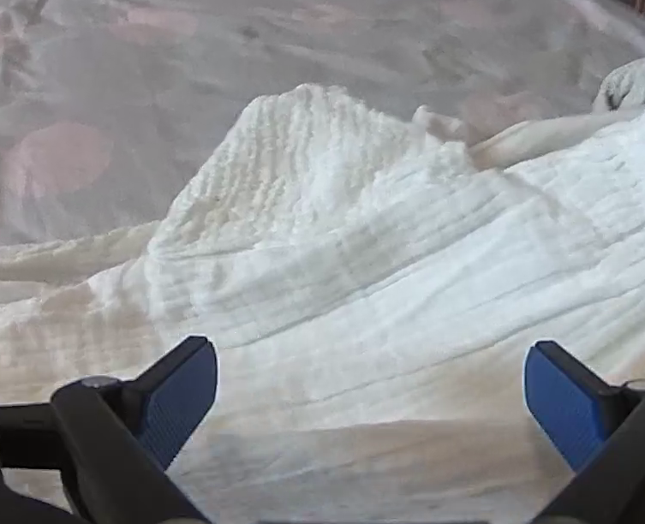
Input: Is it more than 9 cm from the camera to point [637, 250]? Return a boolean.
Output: true
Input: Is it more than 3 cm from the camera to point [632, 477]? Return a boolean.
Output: true
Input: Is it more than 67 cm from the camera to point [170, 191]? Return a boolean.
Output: false
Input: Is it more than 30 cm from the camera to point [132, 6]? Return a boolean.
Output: true
